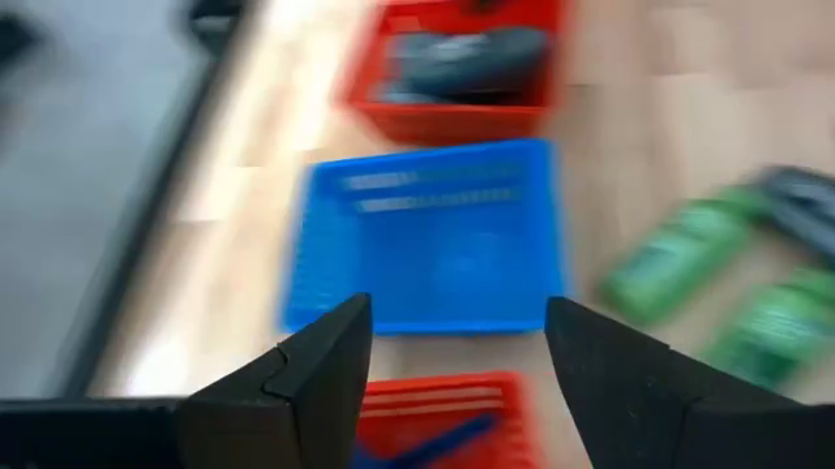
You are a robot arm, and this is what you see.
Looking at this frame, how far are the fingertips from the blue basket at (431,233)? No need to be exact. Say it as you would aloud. eighteen centimetres
